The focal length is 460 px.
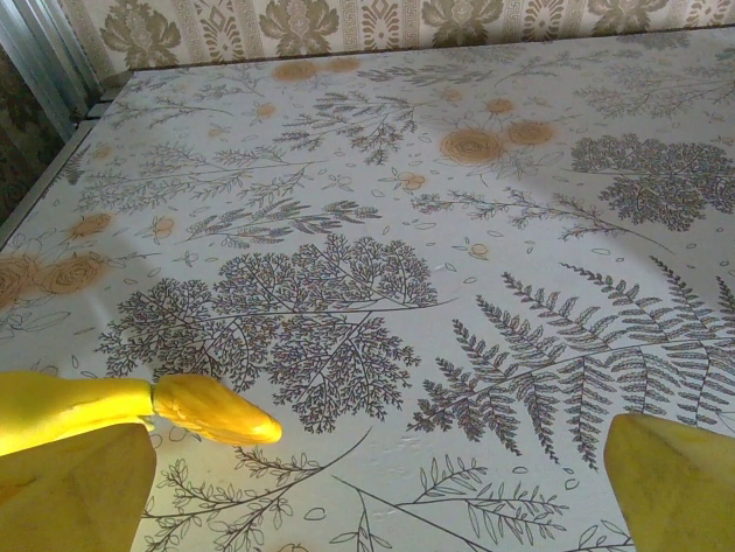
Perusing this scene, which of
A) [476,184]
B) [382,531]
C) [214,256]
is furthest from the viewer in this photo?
[476,184]

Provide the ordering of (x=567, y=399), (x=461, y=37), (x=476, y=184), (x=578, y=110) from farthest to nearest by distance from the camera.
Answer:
1. (x=461, y=37)
2. (x=578, y=110)
3. (x=476, y=184)
4. (x=567, y=399)

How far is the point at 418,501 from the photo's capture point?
153 mm

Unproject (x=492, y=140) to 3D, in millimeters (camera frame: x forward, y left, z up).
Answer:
(294, -82, 88)

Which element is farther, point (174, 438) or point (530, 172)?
point (530, 172)

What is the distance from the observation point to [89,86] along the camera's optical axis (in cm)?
42.2

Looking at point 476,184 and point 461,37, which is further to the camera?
point 461,37

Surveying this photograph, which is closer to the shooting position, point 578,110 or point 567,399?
point 567,399

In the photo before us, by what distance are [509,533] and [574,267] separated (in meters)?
0.126

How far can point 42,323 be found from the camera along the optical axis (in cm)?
21.8

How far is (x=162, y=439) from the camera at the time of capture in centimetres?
17.5

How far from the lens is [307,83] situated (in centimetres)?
36.9

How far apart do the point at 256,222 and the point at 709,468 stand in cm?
22.9

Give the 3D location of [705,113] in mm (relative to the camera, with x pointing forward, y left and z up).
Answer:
(298, -225, 108)

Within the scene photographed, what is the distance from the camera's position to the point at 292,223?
254mm

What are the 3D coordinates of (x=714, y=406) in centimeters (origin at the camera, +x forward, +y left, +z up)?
(16.7, -13.0, -4.9)

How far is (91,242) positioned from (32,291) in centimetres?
3.9

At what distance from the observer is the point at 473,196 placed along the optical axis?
25.8 cm

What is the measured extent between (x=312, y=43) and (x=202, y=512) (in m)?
0.388

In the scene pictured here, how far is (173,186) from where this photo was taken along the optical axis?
0.287 meters

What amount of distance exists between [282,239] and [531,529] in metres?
0.173

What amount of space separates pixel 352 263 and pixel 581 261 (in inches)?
4.41

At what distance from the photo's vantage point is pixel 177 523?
0.505ft
